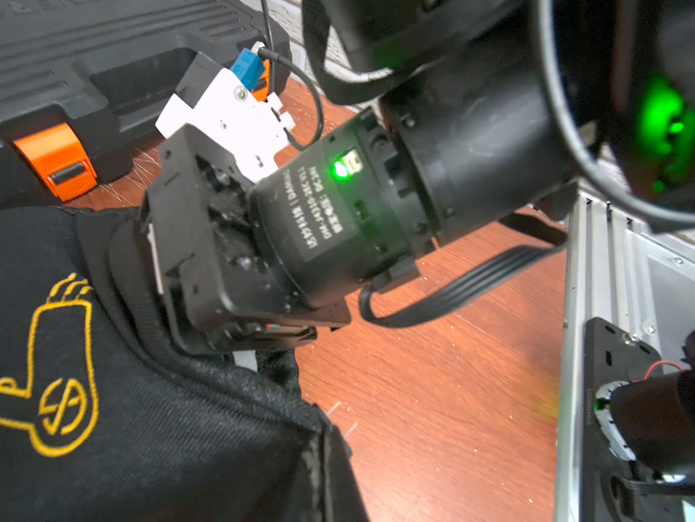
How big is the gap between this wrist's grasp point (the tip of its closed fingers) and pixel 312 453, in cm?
1.6

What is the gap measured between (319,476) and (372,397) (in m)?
0.175

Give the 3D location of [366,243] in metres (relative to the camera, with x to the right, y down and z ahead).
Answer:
(0.006, -0.005, 0.102)

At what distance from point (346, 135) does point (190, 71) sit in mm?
115

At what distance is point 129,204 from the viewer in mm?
267

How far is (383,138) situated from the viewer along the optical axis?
0.099 m

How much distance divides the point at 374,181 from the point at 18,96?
0.289 meters

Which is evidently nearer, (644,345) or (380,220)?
(380,220)

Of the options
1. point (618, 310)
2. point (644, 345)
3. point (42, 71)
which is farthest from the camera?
point (618, 310)

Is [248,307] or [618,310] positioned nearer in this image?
[248,307]

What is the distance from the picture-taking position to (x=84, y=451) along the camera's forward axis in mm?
86

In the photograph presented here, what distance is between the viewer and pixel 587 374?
293 mm

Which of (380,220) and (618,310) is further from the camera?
(618,310)

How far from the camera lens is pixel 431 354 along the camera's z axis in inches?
10.58

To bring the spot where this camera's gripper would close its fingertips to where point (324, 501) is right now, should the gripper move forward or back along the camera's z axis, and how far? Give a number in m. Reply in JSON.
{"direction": "back", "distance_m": 0.030}

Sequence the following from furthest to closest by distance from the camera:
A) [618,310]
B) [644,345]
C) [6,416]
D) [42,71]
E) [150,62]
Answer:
1. [618,310]
2. [644,345]
3. [150,62]
4. [42,71]
5. [6,416]

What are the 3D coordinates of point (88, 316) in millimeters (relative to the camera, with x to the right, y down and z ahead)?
(-98, 19, 103)

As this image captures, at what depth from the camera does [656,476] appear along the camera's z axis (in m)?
0.242

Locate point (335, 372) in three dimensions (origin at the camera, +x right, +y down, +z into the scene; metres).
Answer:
(-0.011, 0.085, 0.237)

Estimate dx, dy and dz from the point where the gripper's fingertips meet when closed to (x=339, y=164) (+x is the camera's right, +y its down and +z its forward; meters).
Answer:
(0.004, -0.083, 0.006)

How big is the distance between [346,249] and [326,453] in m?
0.058

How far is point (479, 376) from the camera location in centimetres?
27.1

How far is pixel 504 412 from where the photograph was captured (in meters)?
0.259

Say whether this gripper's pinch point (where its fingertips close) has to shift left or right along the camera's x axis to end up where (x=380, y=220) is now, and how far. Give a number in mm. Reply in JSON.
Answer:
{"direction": "right", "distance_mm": 18}

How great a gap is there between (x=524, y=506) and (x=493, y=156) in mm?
255

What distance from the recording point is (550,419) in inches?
10.49

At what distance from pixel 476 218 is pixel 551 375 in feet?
0.872
